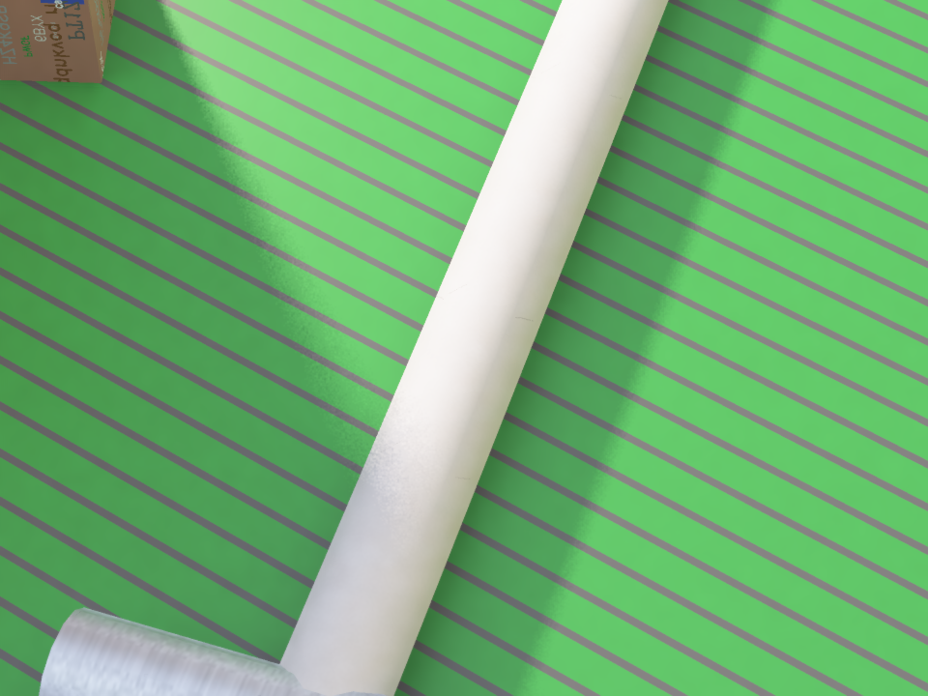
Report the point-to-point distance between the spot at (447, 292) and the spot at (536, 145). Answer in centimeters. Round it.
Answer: Approximately 5 cm.
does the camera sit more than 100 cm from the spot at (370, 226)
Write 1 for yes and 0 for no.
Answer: 0
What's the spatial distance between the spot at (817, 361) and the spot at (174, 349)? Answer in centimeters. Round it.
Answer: Approximately 15 cm.
